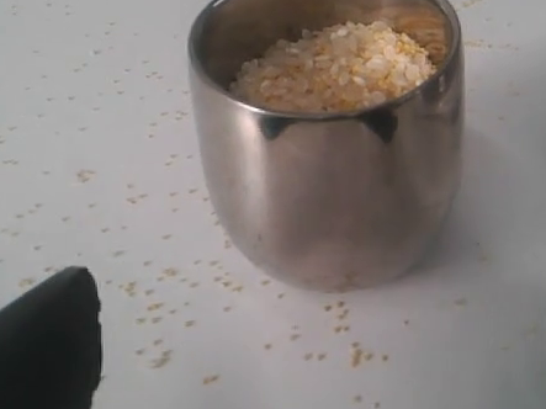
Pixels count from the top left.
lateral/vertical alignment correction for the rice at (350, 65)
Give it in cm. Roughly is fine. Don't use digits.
right by one centimetre, then up by three centimetres
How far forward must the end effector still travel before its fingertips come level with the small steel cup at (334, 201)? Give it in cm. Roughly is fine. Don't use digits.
three centimetres
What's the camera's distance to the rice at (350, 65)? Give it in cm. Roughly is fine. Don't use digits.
seventeen centimetres
